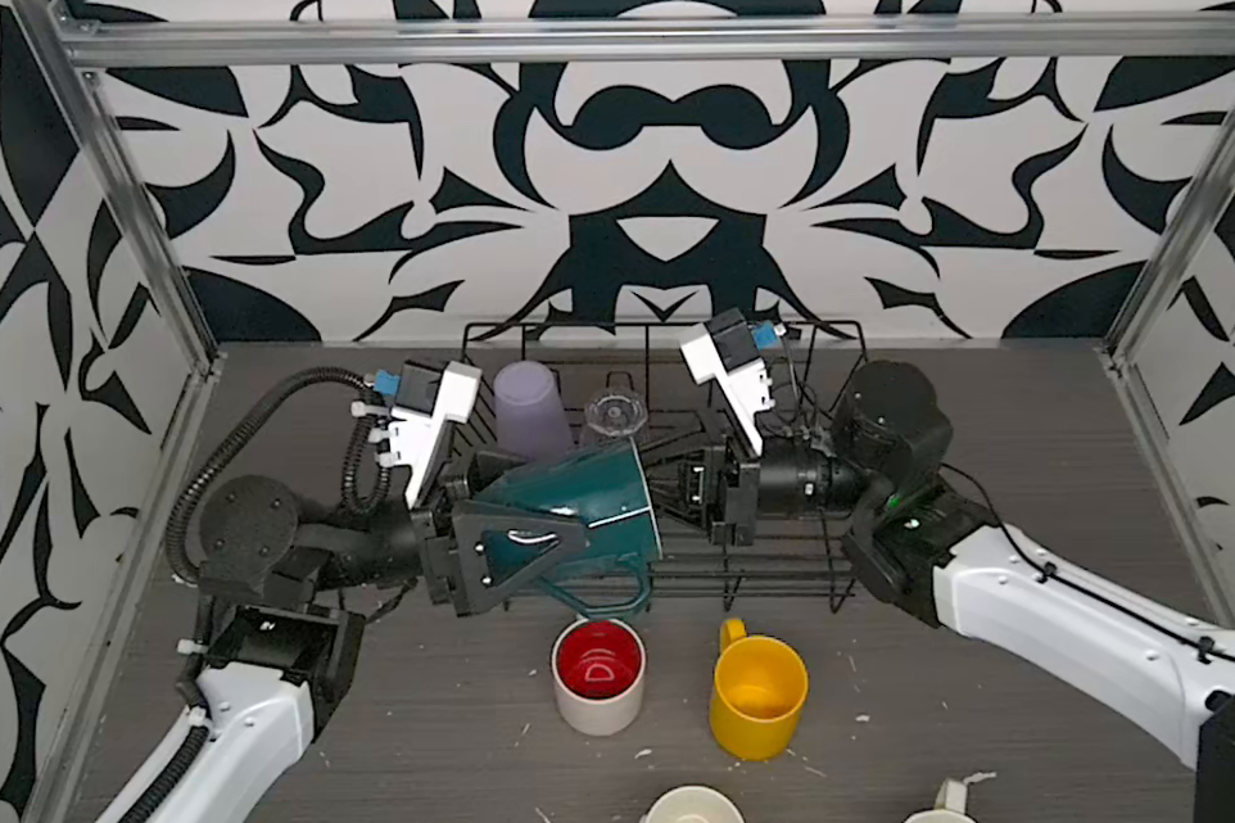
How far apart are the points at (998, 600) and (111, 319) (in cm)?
96.6
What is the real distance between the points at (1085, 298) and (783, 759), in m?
0.72
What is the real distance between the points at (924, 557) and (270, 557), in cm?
39.0
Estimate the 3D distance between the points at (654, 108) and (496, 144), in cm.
17.9
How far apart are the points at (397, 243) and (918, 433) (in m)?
0.77
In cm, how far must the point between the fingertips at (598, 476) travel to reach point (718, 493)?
8.3
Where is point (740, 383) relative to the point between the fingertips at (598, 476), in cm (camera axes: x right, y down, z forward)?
9.4, -6.3, -2.6
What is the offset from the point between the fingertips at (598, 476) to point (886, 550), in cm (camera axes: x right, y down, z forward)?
18.8, 4.7, -3.5
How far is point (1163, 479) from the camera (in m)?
1.16
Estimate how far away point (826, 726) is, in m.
0.90
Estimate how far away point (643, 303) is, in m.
1.23
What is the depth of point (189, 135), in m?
1.04
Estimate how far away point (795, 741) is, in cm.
89.7
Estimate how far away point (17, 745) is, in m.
0.91
